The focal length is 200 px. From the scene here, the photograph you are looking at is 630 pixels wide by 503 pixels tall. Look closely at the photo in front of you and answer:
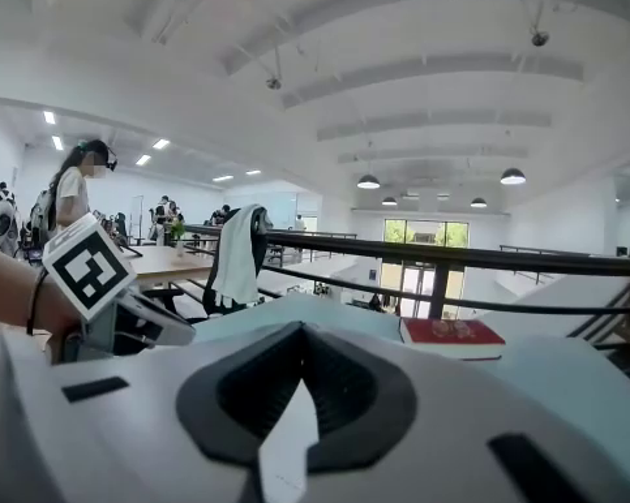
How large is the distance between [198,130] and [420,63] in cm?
365.3

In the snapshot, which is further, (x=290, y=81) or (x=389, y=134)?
(x=389, y=134)

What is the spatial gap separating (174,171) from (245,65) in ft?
12.406

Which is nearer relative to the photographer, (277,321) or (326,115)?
(277,321)

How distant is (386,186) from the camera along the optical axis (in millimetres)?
6026

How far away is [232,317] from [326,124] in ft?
15.953

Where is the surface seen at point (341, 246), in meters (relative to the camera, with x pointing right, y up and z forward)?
(0.130, 0.022, 0.983)

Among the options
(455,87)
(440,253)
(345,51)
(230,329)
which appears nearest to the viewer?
(230,329)

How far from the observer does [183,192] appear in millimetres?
4867

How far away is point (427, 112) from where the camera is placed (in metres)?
3.257

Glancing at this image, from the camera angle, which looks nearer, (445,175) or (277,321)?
(277,321)

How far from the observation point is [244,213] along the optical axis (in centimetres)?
96.8

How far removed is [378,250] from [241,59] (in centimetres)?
337.2

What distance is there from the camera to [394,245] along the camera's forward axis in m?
0.864

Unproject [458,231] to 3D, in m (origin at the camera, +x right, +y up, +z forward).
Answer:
(4.378, 0.526, 5.270)

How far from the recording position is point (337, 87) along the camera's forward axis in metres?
2.851

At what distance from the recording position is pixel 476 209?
16.278ft

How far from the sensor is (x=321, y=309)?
76.3cm

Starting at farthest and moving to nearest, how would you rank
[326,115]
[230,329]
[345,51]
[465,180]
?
[465,180] → [326,115] → [345,51] → [230,329]

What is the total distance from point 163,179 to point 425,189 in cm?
785.4

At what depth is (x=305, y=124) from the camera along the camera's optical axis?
4201mm

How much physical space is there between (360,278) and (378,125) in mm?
5011

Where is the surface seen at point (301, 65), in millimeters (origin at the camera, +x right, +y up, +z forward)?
(-193, 3045, 2423)
